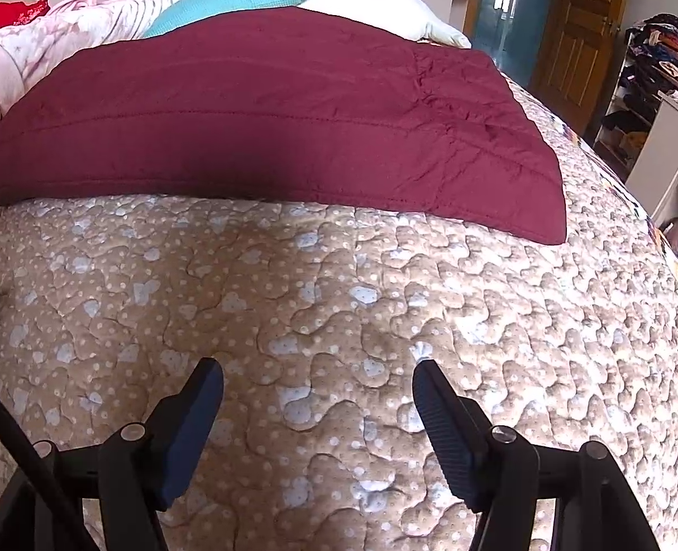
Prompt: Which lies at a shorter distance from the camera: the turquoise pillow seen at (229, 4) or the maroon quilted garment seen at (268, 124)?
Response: The maroon quilted garment.

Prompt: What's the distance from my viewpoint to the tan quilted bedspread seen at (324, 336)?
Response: ~15.7 cm.

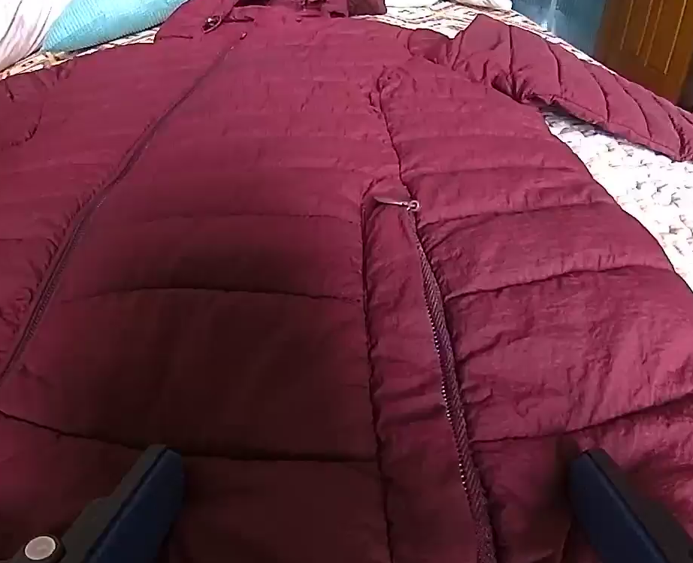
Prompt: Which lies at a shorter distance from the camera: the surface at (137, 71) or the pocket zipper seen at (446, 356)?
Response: The pocket zipper seen at (446, 356).

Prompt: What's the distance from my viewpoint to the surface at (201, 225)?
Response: ~17.6 cm.

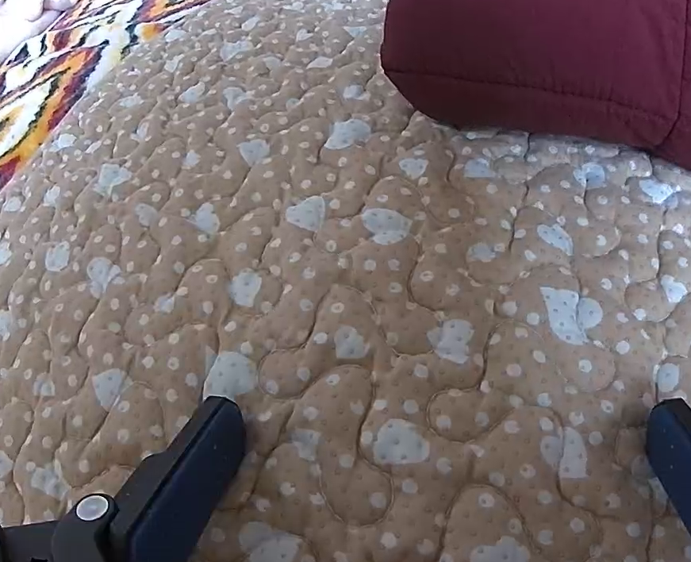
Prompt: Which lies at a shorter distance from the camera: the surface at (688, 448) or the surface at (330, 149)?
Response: The surface at (688, 448).

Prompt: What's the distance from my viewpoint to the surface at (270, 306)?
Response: ~13.5 cm.

